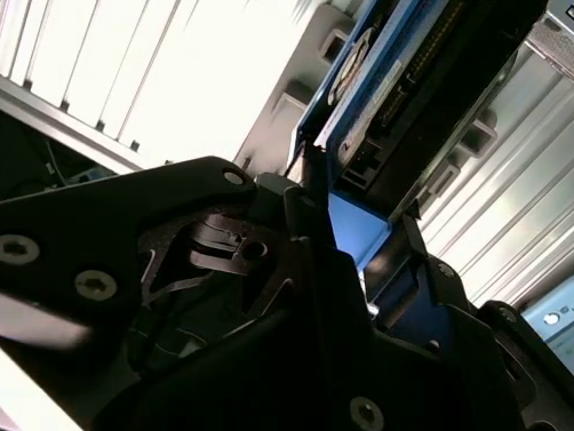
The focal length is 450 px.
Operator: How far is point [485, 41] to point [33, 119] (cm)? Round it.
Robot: 49
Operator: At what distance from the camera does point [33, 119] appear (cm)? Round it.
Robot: 49
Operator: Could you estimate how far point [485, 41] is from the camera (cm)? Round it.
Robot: 13
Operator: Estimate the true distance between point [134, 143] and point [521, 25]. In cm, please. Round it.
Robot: 44
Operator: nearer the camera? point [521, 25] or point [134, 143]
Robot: point [521, 25]
